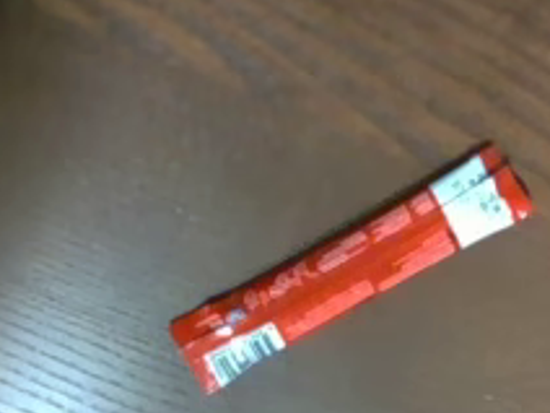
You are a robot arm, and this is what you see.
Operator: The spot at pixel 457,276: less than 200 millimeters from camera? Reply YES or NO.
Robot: NO
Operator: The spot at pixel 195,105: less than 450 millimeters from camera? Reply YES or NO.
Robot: YES
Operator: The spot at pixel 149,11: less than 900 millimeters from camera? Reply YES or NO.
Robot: YES
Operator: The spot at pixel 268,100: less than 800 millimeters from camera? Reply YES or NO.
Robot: YES
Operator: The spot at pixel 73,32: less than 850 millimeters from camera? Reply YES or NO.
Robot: YES
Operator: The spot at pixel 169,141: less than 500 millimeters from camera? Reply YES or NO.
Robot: YES
